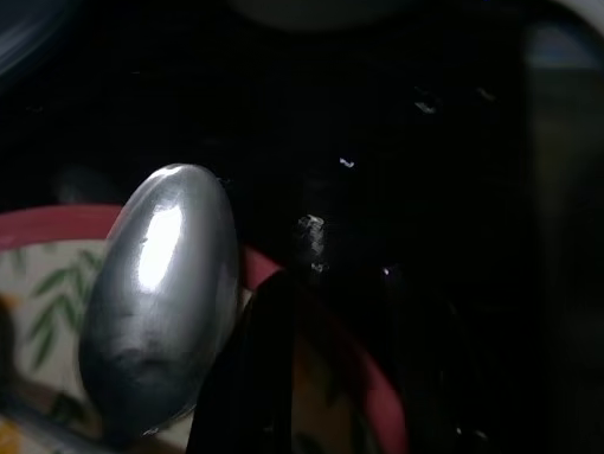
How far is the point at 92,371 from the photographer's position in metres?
0.120

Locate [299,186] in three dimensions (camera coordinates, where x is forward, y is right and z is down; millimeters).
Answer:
(175, -1, -15)

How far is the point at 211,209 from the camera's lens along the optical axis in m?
0.128

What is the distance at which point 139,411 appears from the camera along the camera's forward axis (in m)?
0.116

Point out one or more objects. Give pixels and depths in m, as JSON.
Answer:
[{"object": "metal spoon", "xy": [162, 291], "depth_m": 0.118}]

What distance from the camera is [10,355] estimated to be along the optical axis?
0.134 m

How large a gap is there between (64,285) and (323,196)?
8.8 centimetres

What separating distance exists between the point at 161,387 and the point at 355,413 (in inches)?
1.82

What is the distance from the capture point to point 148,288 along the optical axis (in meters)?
0.118

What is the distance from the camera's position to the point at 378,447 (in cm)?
10.9

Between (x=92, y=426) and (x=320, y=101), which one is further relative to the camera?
(x=320, y=101)

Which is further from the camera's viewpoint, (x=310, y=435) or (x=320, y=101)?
(x=320, y=101)

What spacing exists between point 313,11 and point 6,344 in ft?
0.541

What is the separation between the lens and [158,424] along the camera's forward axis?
0.117m

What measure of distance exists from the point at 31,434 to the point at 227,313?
2.28 inches

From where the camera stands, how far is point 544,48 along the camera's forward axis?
198mm

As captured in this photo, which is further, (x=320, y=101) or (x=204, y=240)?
(x=320, y=101)

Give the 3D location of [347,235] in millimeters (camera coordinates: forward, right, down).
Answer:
(164, 15, 3)
